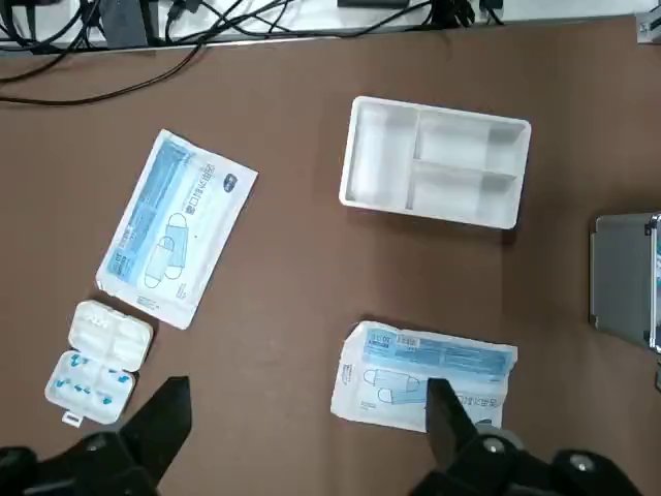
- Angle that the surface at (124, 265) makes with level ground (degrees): 3
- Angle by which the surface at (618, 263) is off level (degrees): 89
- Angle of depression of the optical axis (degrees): 88
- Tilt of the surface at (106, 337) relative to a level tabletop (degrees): 3
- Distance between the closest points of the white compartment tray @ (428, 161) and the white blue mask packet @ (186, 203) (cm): 11.8
